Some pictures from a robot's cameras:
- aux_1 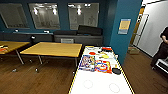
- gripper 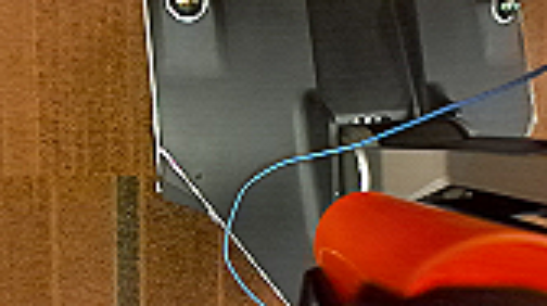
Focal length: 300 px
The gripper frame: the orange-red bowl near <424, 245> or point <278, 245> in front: orange-red bowl near <424, 245>
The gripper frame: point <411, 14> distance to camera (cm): 48.9
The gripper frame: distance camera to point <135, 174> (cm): 65.5
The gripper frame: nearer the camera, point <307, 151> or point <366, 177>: point <366, 177>
